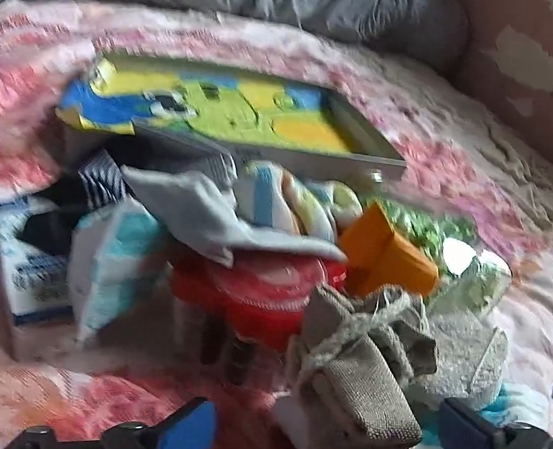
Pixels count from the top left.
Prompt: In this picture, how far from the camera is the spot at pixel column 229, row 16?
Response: ~1059 mm

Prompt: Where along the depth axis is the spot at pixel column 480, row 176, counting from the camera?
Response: ~617 mm

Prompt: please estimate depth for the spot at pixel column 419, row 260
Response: ~260 mm

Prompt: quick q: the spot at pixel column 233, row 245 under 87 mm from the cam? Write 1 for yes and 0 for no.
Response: 0

